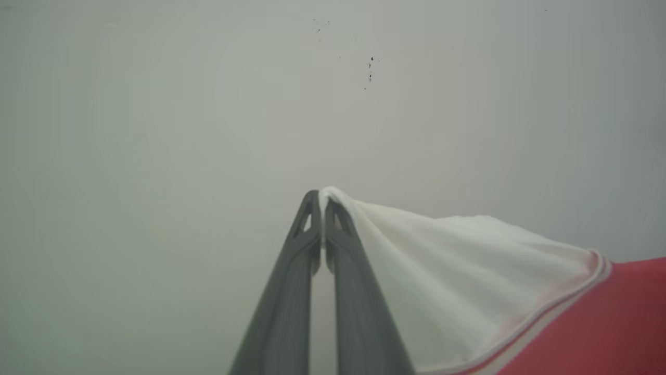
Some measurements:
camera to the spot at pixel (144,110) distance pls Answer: roughly 425mm
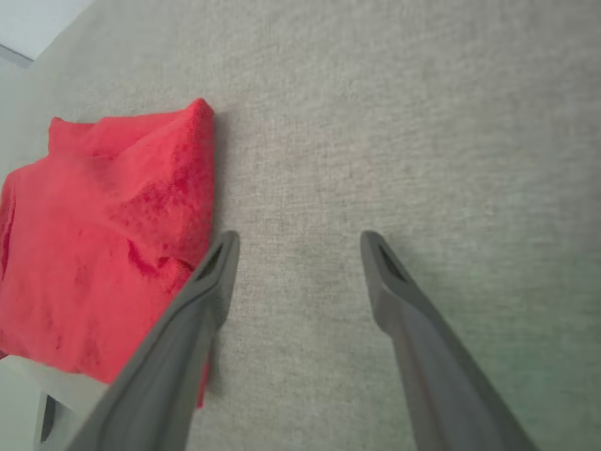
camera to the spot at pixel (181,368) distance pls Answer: roughly 63mm
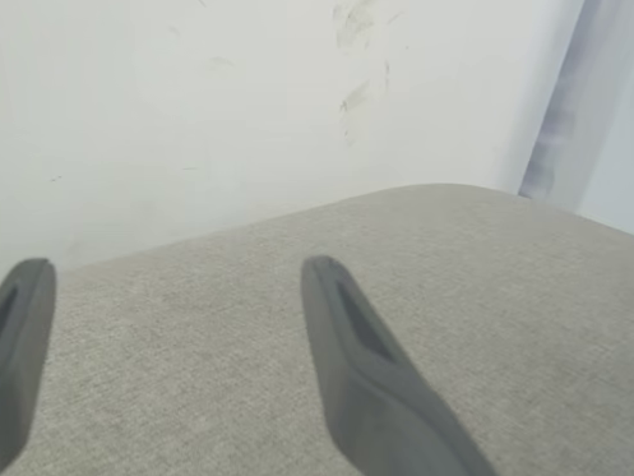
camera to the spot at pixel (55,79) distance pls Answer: roughly 450mm
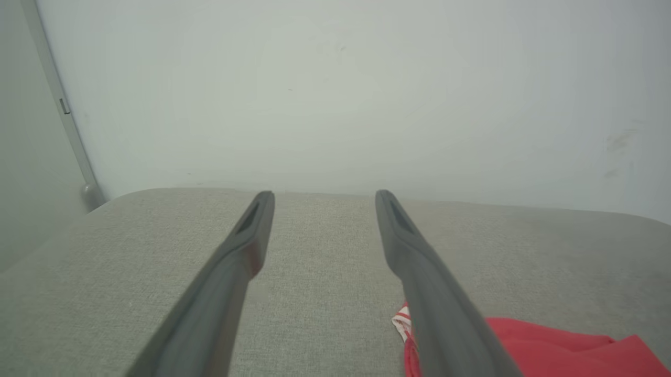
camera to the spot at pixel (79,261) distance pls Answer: roughly 291mm
